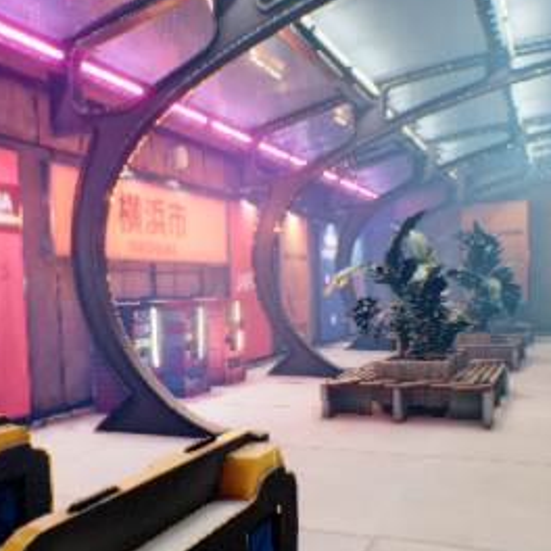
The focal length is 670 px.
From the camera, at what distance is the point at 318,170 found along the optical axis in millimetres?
16680

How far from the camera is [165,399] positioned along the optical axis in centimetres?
999

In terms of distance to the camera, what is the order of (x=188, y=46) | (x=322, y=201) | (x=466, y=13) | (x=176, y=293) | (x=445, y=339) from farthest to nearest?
(x=188, y=46) → (x=466, y=13) → (x=322, y=201) → (x=176, y=293) → (x=445, y=339)

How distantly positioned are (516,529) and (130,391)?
6.23m

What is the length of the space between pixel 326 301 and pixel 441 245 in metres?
8.34

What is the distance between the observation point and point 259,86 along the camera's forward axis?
38621mm

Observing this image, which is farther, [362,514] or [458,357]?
[458,357]

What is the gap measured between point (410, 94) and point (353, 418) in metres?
23.6

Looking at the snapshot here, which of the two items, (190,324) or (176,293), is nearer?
(190,324)

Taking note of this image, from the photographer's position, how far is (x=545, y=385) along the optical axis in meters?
14.4

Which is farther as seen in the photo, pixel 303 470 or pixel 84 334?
pixel 84 334

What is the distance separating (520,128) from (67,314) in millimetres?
15844

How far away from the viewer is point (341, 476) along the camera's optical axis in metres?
7.67

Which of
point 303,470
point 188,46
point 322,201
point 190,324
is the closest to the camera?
point 303,470

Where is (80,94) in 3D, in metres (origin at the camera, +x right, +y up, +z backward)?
(-3.18, 2.85, -10.82)

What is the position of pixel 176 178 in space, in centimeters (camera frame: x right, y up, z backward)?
(-237, 219, -1567)

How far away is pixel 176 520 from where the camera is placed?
2993 millimetres

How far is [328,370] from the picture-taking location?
1651 cm

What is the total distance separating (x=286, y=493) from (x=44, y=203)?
29.1 feet

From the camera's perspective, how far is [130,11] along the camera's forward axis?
10340 millimetres

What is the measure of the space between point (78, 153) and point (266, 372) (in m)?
8.04

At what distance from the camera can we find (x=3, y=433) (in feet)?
13.8

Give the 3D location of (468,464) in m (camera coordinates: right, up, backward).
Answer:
(2.31, -2.33, -8.15)
